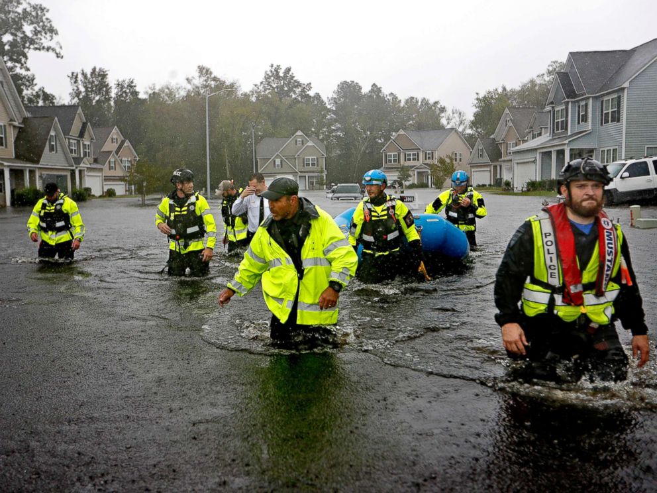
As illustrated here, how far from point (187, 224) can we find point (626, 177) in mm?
21267

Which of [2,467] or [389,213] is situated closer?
[2,467]

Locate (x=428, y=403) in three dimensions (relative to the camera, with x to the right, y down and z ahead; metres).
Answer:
(0.70, 1.10, 4.41)

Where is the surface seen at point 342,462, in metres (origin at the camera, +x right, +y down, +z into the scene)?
(0.08, 1.20, 3.50)

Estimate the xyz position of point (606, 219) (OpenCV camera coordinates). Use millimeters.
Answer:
(1761, -170, 3967)

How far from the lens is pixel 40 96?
79938 mm

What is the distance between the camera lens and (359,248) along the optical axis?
956 cm

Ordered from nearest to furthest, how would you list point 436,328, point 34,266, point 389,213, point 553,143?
point 436,328 → point 389,213 → point 34,266 → point 553,143

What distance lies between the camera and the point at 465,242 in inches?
431

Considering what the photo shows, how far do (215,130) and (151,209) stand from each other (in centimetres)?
3959

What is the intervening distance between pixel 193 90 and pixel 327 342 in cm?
7274

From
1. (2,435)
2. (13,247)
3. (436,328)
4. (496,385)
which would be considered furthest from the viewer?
(13,247)

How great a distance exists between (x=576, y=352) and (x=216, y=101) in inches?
2845

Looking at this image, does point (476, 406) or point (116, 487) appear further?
point (476, 406)

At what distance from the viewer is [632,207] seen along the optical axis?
17719 mm

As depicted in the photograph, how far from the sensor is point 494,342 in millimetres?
6055

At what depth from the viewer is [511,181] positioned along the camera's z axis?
55.6 m

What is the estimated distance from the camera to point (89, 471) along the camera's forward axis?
345 centimetres

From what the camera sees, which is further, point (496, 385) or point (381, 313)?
point (381, 313)

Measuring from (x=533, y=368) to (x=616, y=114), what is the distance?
1361 inches

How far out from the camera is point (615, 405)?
13.6ft

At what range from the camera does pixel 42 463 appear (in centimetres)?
355

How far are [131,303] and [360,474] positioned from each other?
18.9 ft
